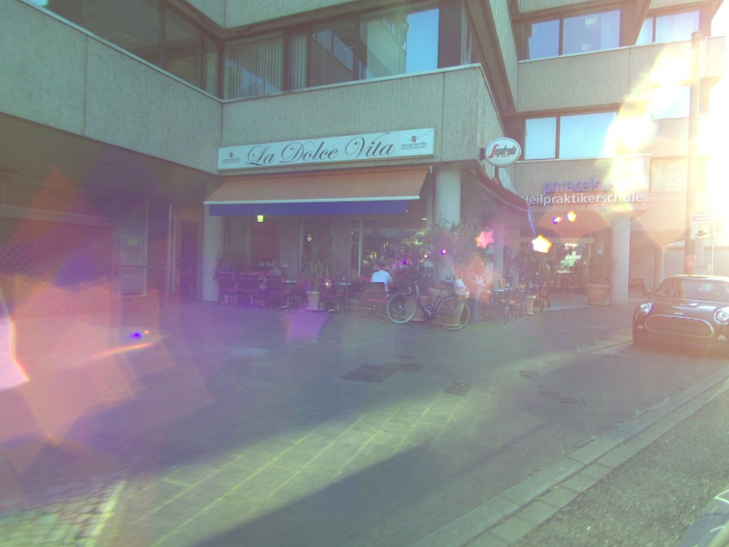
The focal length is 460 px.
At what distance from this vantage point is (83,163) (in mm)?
10845

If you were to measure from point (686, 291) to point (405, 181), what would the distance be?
264 inches

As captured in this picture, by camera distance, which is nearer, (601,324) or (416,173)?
(416,173)

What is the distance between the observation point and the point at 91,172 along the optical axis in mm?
11549

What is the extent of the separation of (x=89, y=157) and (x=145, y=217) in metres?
3.67

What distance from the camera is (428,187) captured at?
37.9 feet

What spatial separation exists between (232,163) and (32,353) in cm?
750

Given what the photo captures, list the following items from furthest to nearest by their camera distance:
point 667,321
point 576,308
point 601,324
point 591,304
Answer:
point 591,304
point 576,308
point 601,324
point 667,321

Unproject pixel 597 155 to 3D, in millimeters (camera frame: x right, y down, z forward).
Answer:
(8829, -4329, 17478)

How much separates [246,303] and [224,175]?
350cm

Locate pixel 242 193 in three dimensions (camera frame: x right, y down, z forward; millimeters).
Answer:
(-3173, -1992, 11876)

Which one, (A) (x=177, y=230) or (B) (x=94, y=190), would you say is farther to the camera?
(A) (x=177, y=230)

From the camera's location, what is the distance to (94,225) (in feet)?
49.0

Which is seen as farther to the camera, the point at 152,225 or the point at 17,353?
the point at 152,225

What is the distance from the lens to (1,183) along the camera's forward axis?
10.4m

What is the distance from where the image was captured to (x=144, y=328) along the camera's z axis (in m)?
7.88

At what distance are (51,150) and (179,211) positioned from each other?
571cm

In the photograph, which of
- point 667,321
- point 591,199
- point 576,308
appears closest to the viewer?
point 667,321

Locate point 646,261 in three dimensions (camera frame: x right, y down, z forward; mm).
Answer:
(23205, -1013, 38082)

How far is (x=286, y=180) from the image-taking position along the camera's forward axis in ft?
38.9

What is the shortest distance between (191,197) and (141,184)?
1680 mm

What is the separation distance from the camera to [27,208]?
35.6 ft

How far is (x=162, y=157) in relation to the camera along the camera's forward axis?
11.2 m
